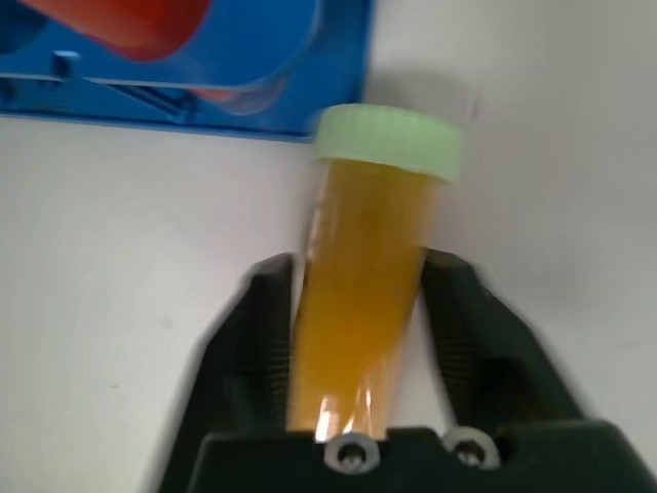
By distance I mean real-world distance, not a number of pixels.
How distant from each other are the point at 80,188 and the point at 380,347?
0.381 ft

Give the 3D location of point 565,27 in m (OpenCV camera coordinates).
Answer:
(0.061, -0.055, 0.101)

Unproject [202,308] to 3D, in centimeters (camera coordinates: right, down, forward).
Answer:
(-4.0, 2.1, 13.3)

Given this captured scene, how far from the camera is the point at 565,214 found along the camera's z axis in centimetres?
10.4

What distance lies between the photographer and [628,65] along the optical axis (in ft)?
0.33

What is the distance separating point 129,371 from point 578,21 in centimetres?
17.1

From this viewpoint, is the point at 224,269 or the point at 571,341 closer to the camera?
the point at 571,341

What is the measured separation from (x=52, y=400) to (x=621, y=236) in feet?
0.64

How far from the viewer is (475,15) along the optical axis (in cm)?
10.5

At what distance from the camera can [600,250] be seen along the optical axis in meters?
0.10

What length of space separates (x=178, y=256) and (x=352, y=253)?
0.223ft

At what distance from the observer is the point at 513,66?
10.4 cm

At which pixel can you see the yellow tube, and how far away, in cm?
[361, 299], 9.5 cm

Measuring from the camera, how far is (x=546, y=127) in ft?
0.34

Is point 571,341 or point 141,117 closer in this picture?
point 571,341

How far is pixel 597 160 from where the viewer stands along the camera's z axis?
102 mm

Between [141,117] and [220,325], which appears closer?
[220,325]

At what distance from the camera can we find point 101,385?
0.14m
